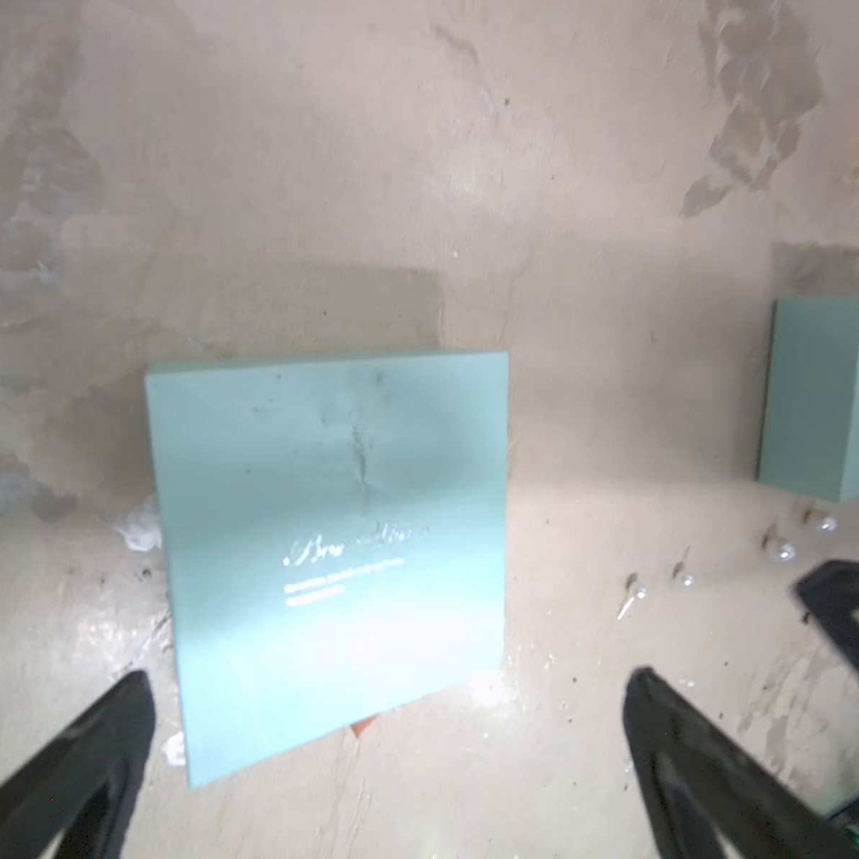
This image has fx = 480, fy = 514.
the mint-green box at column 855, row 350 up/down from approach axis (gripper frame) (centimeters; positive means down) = -1.4
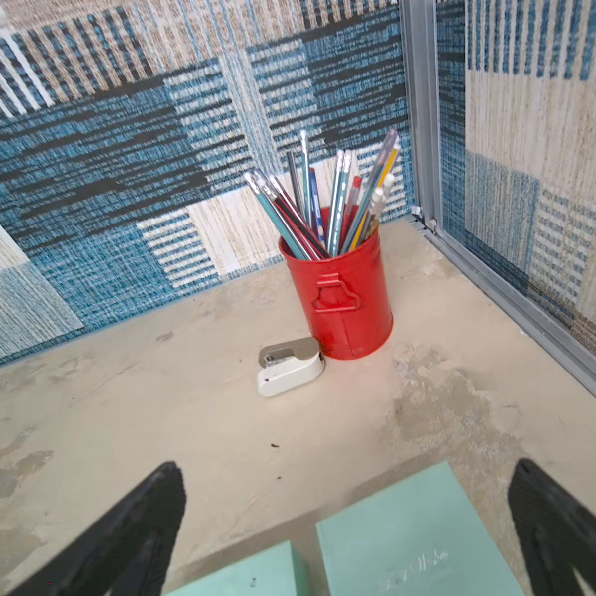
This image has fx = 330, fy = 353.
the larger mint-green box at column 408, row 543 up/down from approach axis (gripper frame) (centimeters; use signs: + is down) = 11.6
